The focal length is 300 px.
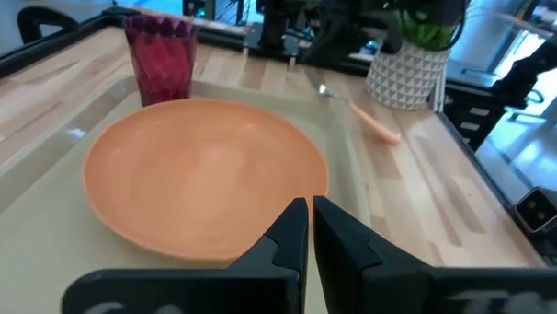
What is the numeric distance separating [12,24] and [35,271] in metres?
3.434

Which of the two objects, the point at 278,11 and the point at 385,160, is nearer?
the point at 385,160

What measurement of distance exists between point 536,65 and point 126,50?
883 mm

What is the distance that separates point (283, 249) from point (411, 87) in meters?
0.578

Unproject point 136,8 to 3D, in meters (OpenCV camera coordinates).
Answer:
(-0.356, -0.371, 0.745)

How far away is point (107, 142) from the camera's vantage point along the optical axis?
317mm

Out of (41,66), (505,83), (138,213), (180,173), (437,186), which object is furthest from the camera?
(505,83)

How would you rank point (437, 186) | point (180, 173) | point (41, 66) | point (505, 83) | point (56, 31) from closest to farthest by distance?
point (180, 173) → point (437, 186) → point (41, 66) → point (56, 31) → point (505, 83)

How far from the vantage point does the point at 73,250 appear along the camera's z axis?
248mm

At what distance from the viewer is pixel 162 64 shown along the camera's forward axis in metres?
0.375

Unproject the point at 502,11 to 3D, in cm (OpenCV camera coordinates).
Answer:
(247.9, -160.9, 324.6)

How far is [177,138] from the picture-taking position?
387 millimetres

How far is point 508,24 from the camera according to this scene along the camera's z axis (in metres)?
3.205

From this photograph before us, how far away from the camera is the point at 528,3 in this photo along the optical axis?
2.989 metres

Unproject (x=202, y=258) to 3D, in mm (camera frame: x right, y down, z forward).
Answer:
(-62, 82, 242)

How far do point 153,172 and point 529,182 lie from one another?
275.5 centimetres

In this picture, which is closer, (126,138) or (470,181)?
(126,138)

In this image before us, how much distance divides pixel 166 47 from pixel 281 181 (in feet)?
0.702

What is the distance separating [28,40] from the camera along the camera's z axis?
55.7 centimetres

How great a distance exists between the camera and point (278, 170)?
0.378m

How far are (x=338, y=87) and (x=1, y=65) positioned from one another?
0.559 meters

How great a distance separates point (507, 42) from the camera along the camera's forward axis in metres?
3.436

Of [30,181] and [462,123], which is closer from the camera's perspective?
[30,181]
